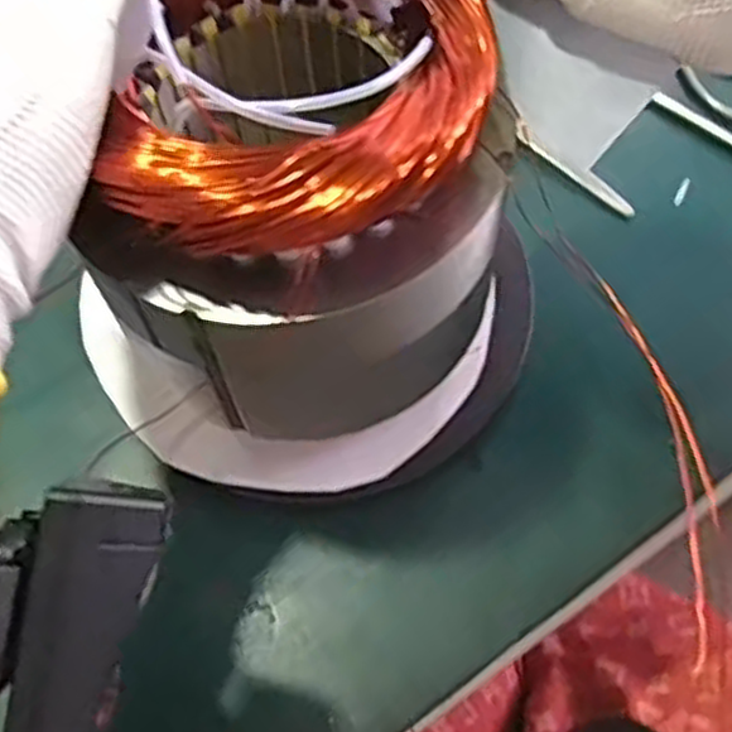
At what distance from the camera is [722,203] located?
454 millimetres

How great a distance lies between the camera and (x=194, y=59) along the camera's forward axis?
31.7 cm

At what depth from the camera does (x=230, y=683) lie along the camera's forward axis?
37.6cm

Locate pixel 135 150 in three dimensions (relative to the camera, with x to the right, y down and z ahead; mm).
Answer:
(-64, -60, 250)

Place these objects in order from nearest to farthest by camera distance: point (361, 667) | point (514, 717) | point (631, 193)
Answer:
point (361, 667)
point (631, 193)
point (514, 717)

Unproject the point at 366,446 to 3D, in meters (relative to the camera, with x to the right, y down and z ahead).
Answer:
(0.001, 0.033, 0.396)

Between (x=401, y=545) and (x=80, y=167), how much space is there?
8.66 inches

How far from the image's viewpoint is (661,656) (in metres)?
0.520

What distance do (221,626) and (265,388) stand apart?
4.29 inches

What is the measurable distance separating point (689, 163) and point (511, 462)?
189 millimetres

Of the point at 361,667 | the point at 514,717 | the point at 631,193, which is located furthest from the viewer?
the point at 514,717

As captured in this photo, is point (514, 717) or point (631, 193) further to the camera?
point (514, 717)

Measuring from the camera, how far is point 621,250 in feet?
1.478

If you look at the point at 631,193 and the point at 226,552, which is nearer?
the point at 226,552

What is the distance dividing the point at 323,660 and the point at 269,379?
12.0 cm

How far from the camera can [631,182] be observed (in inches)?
17.89

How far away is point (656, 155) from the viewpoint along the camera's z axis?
0.460 metres

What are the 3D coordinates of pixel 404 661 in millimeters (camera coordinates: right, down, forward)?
(16, 115, 378)

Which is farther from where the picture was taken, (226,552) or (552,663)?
(552,663)

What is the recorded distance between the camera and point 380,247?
29.8 cm

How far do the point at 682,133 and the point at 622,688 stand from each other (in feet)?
0.957

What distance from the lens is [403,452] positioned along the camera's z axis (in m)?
0.392
